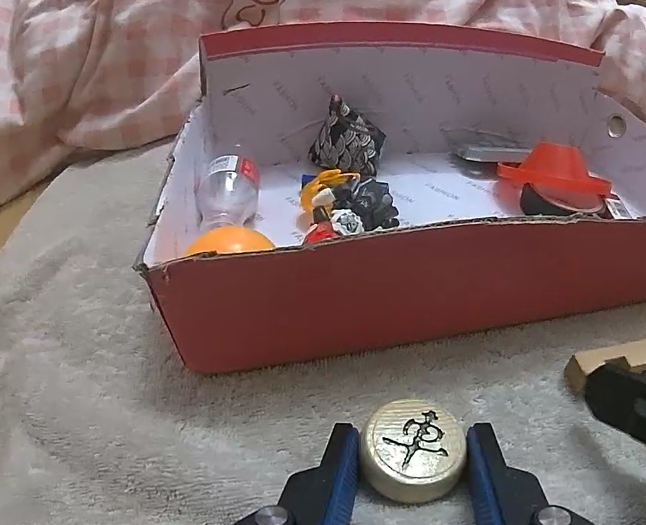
Operator: distance camera the spot at pixel (339, 462)
Robot: 95mm
Operator: Which object, the spot at pixel (294, 334) or the spot at pixel (365, 224), has more distance to the camera?
Robot: the spot at pixel (365, 224)
Operator: Compute the depth of the spot at pixel (127, 138) in camera coordinates.
Robot: 327mm
